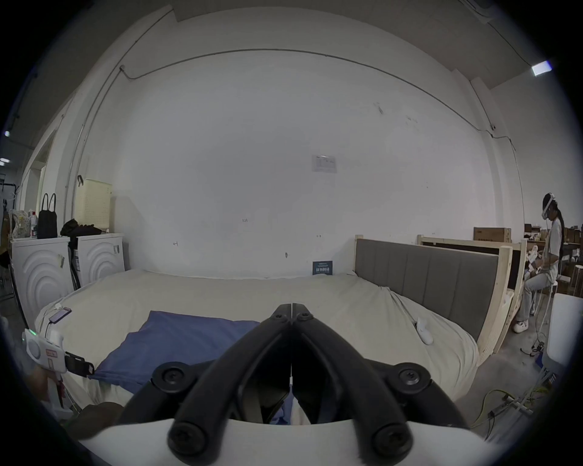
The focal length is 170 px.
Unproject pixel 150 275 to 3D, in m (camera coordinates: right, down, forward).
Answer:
(-1.161, 0.345, 1.077)

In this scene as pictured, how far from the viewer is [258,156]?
137.3 cm

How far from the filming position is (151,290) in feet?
2.635

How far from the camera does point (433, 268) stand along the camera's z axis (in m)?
0.578

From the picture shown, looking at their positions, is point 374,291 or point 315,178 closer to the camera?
point 374,291

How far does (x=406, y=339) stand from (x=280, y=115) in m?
1.831

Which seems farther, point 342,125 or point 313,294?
point 342,125

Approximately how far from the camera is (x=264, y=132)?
1.370m

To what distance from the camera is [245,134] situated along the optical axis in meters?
1.352

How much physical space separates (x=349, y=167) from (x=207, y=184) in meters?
1.280

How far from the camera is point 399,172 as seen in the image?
1.536 metres

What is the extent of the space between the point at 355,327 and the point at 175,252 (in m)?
1.481

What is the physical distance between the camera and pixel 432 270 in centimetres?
57.8

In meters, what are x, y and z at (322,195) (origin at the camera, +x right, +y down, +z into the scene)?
(0.265, -0.328, 1.446)

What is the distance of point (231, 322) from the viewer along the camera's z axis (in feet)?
2.035

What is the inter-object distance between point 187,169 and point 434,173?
8.998 feet

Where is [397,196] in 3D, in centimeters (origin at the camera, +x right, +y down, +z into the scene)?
(108.3, -37.6, 153.5)

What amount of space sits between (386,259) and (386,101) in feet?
6.495

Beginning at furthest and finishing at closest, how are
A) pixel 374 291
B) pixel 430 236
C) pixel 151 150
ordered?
pixel 430 236, pixel 151 150, pixel 374 291

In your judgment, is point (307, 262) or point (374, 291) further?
point (307, 262)

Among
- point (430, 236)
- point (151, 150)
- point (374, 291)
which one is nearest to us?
point (374, 291)

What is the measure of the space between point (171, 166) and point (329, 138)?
1507mm

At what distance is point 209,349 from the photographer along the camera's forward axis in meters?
0.440
